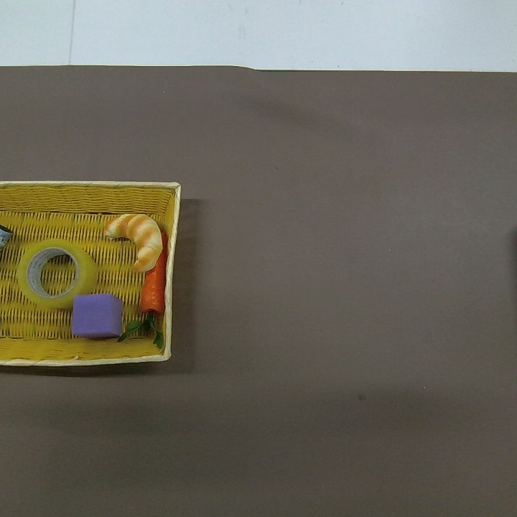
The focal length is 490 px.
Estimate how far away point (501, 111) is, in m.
0.927
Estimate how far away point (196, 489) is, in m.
0.824
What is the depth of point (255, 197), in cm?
89.5
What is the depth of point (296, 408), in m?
0.848
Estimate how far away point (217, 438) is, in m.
0.838
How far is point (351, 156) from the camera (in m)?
0.909
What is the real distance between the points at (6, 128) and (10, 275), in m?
0.278
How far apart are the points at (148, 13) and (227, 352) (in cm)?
66.2
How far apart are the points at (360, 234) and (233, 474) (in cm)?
46.9
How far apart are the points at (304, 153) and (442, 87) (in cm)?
29.3
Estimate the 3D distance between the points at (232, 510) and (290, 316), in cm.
33.6
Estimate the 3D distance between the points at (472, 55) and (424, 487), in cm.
79.5
